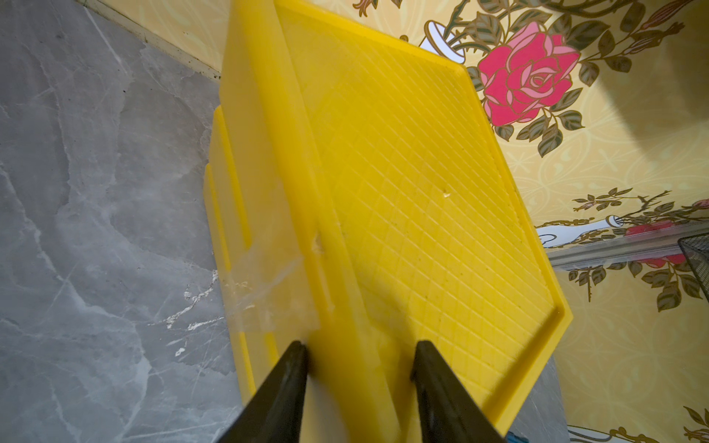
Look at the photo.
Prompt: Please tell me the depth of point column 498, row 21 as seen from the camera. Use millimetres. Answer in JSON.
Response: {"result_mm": 266}

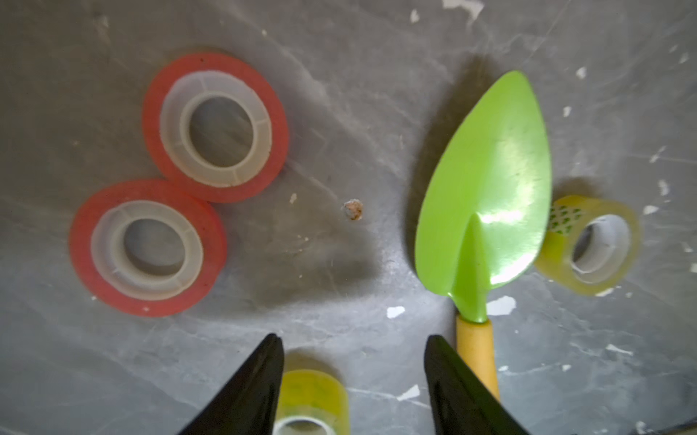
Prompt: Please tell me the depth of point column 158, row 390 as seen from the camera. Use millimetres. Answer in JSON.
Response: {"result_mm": 120}

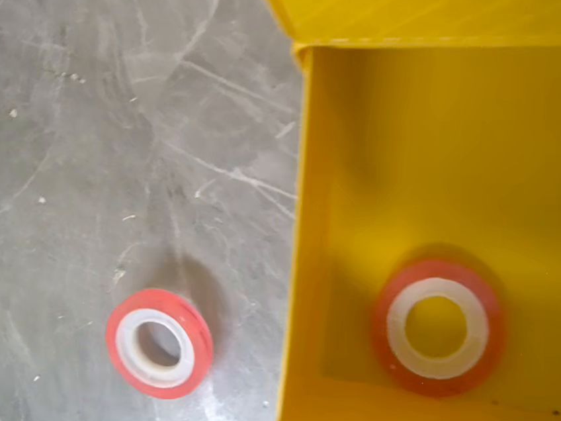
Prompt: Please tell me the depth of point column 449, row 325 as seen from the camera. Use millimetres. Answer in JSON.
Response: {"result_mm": 189}

